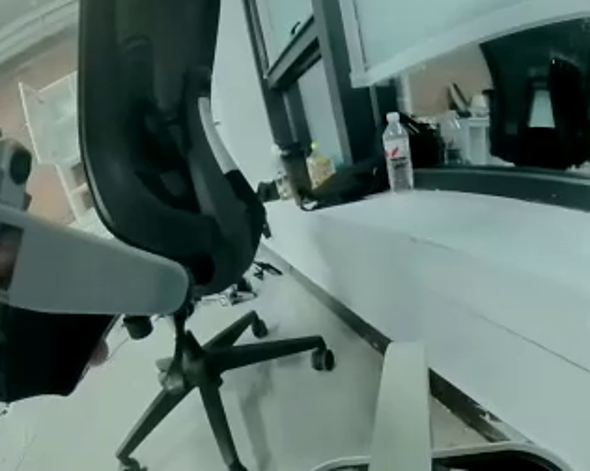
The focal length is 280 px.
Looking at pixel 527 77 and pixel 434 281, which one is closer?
pixel 434 281

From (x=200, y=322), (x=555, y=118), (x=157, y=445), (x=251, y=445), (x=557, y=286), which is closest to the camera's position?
(x=557, y=286)

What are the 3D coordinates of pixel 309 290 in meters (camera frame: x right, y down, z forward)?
(0.056, 0.243, 1.284)

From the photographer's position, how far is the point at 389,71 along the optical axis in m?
0.884

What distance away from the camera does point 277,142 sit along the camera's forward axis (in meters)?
1.896

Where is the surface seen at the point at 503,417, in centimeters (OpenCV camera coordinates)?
(31.7, 27.9, 29.4)

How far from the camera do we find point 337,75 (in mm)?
1003

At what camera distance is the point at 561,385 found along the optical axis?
0.193 metres

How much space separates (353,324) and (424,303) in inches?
17.61

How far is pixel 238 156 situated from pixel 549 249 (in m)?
1.834

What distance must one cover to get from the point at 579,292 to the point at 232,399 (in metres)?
0.873

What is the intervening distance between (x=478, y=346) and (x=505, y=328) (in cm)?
7.4

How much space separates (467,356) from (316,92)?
5.109 feet

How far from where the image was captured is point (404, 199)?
2.400 ft

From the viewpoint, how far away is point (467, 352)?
0.357 m

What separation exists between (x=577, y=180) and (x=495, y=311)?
37.2 cm

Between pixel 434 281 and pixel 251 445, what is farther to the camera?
pixel 251 445

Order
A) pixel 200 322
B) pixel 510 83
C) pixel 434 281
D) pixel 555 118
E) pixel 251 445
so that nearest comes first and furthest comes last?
pixel 434 281, pixel 251 445, pixel 555 118, pixel 510 83, pixel 200 322

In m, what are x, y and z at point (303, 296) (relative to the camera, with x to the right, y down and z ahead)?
(0.030, 0.264, 1.268)

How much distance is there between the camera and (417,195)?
0.730 metres

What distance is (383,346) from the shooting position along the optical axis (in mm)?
686

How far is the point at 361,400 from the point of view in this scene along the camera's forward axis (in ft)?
1.915

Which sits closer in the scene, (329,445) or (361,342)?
(329,445)
